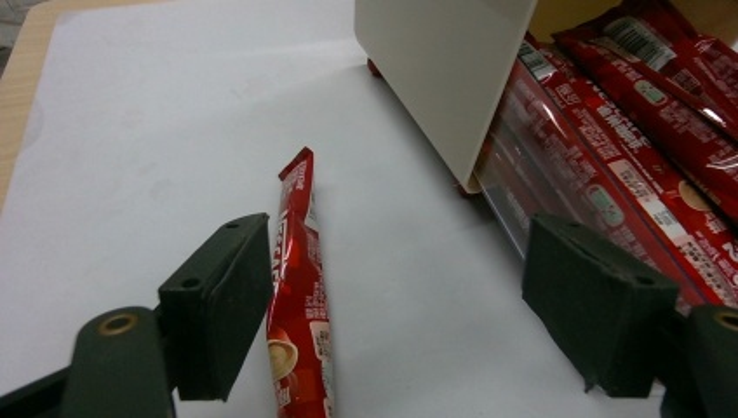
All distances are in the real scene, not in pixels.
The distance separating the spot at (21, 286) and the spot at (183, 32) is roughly 22.2 centimeters.
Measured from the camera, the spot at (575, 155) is 11.8 centimeters away.
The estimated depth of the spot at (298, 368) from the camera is 12.2 centimeters.
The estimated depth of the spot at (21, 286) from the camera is 15.2 centimeters.
